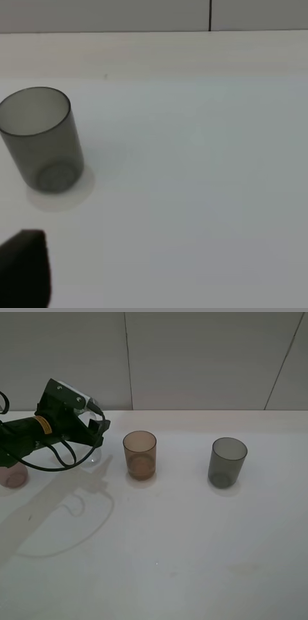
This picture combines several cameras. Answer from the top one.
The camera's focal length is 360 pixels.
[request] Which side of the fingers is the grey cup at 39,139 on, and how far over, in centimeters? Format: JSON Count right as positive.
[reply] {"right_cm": -15.2}
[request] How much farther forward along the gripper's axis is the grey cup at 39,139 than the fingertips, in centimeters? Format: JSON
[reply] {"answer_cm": 23.2}
